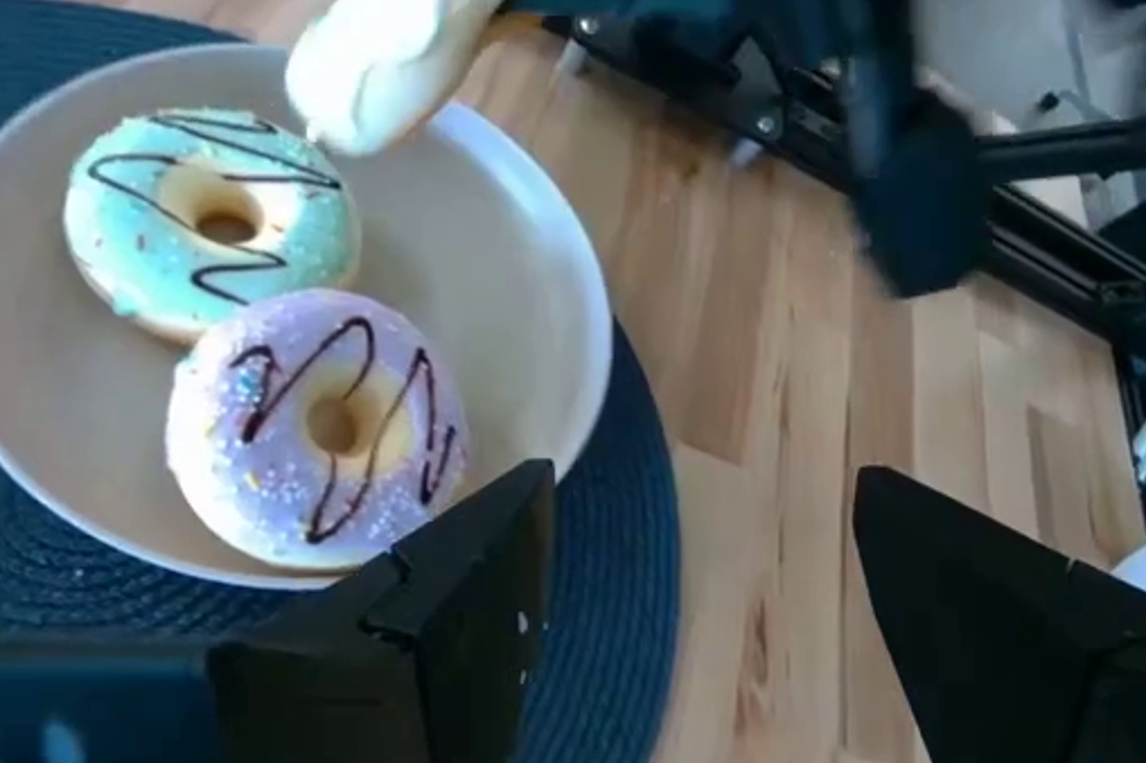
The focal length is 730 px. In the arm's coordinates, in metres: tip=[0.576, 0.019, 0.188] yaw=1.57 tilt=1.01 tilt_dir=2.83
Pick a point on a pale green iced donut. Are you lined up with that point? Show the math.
Pale green iced donut: at (210, 215)
Spot straight below the gripper: (464, 695)
Offset right in the image ≈ -0.111 m
Offset up in the image ≈ 0.128 m
Image right, in the arm's axes = (cos(yaw), sin(yaw)) = (cos(1.57), sin(1.57)) = (0.001, 1.000)
Image up, in the arm's axes = (-sin(yaw), cos(yaw)) = (-1.000, 0.001)
Move = offset right × image right + offset up × image up = -0.111 × (0.001, 1.000) + 0.128 × (-1.000, 0.001) = (-0.128, -0.111) m
New position = tip + move = (0.576, 0.019) + (-0.128, -0.111) = (0.448, -0.092) m
Distance to move = √((-0.128)² + (-0.111)²) = 0.169 m
Lined up (within 0.02 m)? 0.169 ≥ 0.02, so no
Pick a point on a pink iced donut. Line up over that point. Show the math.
Pink iced donut: at (316, 423)
Spot straight below the gripper: (464, 695)
Offset right in the image ≈ -0.062 m
Offset up in the image ≈ 0.061 m
Image right, in the arm's axes = (cos(yaw), sin(yaw)) = (cos(1.57), sin(1.57)) = (0.001, 1.000)
Image up, in the arm's axes = (-sin(yaw), cos(yaw)) = (-1.000, 0.001)
Move = offset right × image right + offset up × image up = -0.062 × (0.001, 1.000) + 0.061 × (-1.000, 0.001) = (-0.061, -0.062) m
New position = tip + move = (0.576, 0.019) + (-0.061, -0.062) = (0.515, -0.043) m
Distance to move = √((-0.061)² + (-0.062)²) = 0.087 m
Lined up before the move (within 0.02 m)? 0.087 ≥ 0.02, so no
